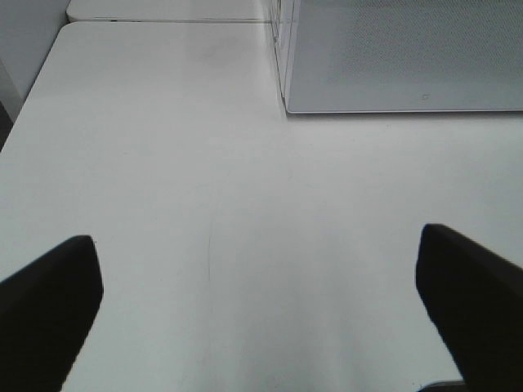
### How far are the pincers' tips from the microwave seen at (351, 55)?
16.3 inches

